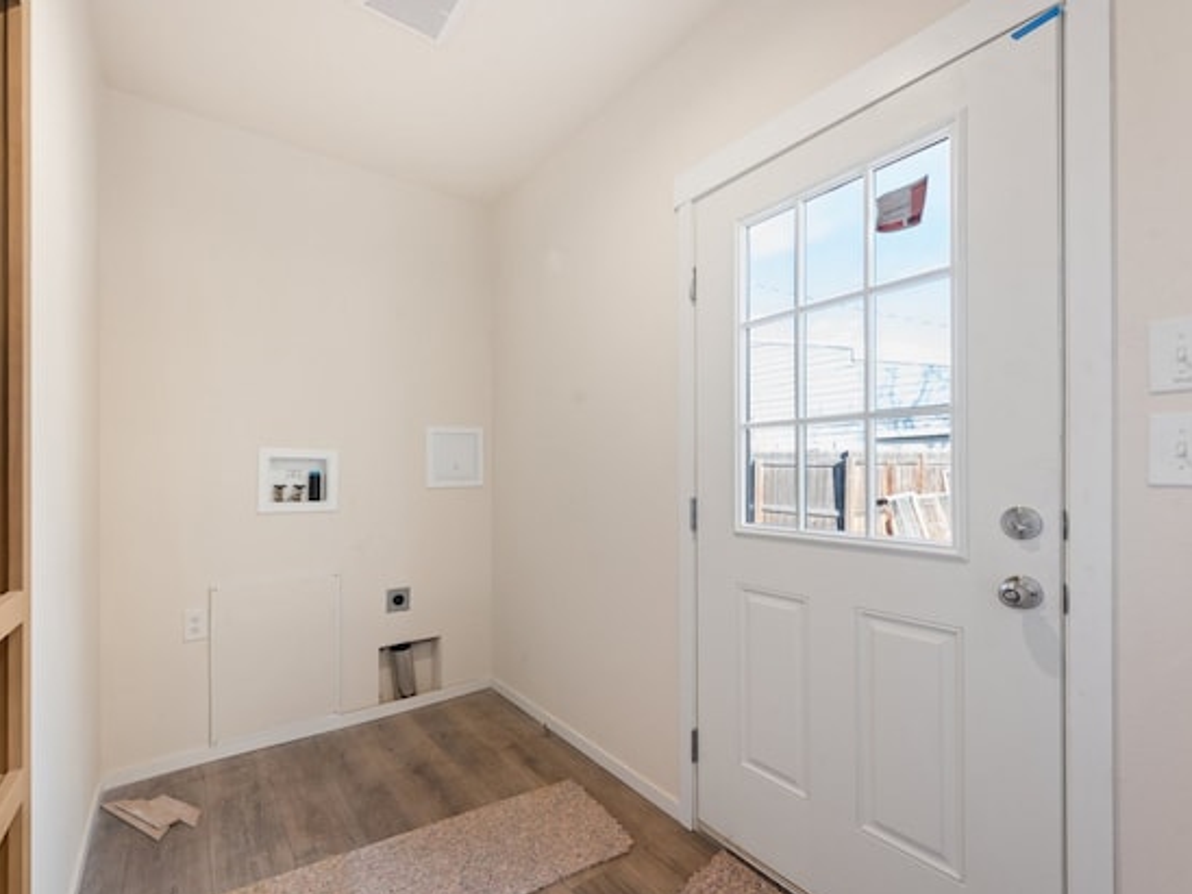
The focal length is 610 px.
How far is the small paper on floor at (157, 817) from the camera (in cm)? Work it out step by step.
Endpoints: (115, 817), (198, 808)
True span ~ 27.5 cm
Span in the image = sqrt((198 - 115)**2 + (817 - 808)**2) = 83 px
Distance = focal length * true span / span in the image = 610 * 27.5 / 83 = 202.1 cm
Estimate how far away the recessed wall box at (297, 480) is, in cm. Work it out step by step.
Endpoints: (258, 480), (337, 480)
True span ~ 33.6 cm
Span in the image = 337 - 258 = 79 px
Distance = focal length * true span / span in the image = 610 * 33.6 / 79 = 259.4 cm
